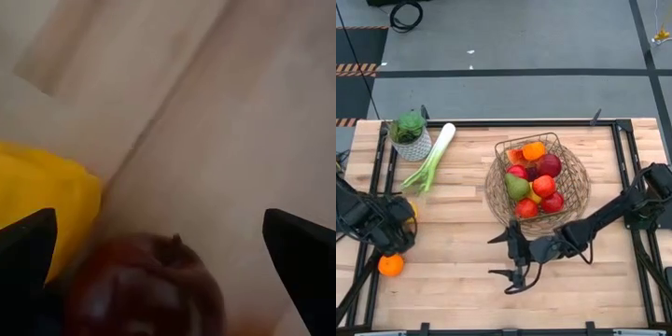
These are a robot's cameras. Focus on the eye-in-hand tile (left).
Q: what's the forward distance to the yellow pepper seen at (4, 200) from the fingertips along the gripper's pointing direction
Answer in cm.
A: I'd say 1.6 cm.
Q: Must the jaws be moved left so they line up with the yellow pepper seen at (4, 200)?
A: Yes
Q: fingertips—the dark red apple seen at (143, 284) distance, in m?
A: About 0.032 m.
